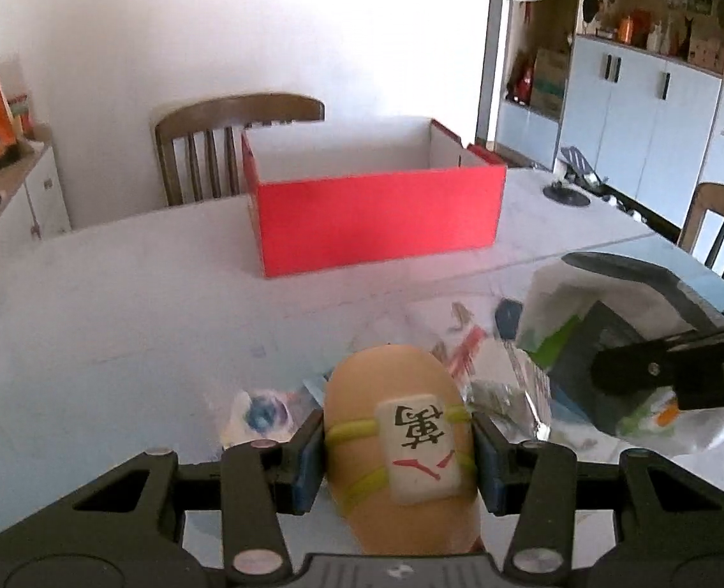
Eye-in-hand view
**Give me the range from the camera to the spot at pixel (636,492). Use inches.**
Roughly 2.8 inches from the viewpoint.

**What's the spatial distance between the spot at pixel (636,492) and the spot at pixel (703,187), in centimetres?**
Just about 109.2 centimetres.

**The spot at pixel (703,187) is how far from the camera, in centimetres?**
About 85.1 centimetres.

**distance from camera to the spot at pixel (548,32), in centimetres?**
Its depth is about 263.5 centimetres.

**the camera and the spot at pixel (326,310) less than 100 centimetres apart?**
Yes

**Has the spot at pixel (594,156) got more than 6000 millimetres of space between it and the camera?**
No

